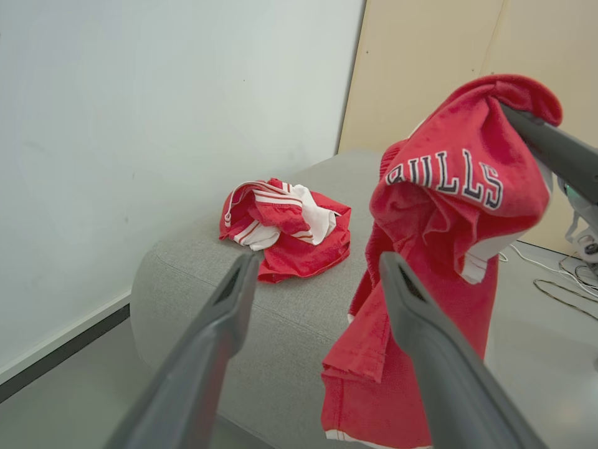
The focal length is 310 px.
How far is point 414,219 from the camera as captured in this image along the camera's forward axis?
175 mm

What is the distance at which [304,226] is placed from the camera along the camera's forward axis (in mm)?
422

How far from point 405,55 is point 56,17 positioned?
1208 millimetres

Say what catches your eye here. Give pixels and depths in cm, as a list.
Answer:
- beige panel [430,69]: 123.5 cm

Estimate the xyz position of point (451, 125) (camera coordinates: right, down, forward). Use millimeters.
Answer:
(84, -55, 165)

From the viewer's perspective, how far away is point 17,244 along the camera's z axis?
0.503m

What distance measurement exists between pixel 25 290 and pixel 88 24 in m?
0.470

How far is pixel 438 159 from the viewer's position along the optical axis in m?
0.154

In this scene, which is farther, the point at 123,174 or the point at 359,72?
the point at 359,72

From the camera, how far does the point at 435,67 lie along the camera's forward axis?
122.4 cm

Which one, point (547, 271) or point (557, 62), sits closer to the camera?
point (557, 62)

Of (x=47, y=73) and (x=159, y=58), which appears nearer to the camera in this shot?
(x=47, y=73)

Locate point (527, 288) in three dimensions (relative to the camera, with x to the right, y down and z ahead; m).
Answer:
(0.891, 0.248, 1.116)

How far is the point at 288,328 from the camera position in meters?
0.384

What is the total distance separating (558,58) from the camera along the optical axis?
104.6cm

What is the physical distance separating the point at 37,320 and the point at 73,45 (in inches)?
19.41

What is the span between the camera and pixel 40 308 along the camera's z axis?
0.567 meters

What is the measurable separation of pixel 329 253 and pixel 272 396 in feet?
0.687
